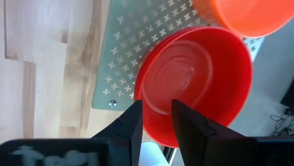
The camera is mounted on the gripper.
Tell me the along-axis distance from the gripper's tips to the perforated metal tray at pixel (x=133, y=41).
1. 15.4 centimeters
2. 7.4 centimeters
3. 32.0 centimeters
2
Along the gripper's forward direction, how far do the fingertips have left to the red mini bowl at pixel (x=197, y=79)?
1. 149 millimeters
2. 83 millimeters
2
